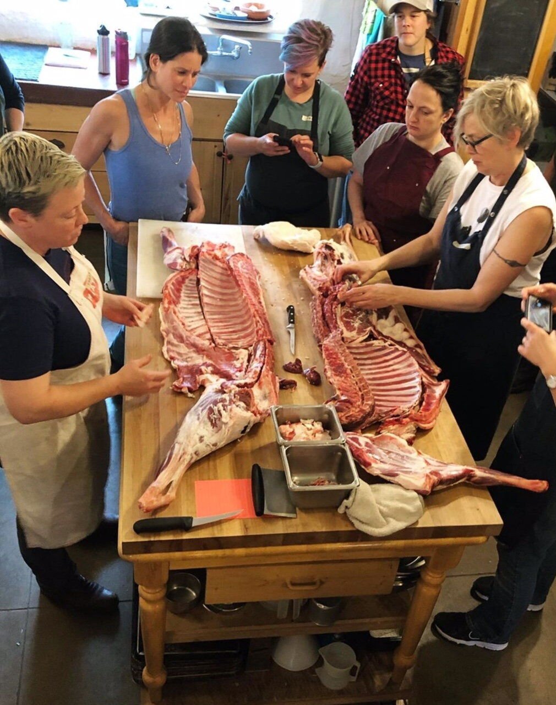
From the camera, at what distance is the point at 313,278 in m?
2.44

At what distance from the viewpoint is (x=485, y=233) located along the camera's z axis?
215cm

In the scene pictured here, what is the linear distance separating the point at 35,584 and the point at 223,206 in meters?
2.96

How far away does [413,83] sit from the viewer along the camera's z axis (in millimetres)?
2590

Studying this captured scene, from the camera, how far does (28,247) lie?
1.56 metres

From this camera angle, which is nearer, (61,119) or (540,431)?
(540,431)

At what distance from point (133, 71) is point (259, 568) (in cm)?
365

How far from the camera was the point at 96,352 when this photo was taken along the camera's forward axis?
183 cm

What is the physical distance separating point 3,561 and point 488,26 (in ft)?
12.5

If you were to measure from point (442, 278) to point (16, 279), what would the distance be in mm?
1565

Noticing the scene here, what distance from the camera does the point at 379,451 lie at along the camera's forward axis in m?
1.70

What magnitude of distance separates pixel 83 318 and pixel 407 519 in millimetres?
1013

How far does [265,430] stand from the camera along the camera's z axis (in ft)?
5.87

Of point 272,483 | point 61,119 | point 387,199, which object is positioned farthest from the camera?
point 61,119

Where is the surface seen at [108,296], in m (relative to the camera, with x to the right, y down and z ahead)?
(-0.55, -0.18, 2.04)

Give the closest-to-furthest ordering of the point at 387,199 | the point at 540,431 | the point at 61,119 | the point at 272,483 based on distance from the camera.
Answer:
the point at 272,483
the point at 540,431
the point at 387,199
the point at 61,119

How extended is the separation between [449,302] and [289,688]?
4.65 feet

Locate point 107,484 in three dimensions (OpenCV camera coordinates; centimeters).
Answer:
(-78, 61, 289)

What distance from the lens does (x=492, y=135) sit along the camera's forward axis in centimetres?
198

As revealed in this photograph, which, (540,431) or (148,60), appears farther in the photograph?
(148,60)

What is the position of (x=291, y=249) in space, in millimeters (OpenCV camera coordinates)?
(57, -434, 2654)

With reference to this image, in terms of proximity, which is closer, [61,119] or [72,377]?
[72,377]

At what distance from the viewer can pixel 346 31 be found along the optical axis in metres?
4.50
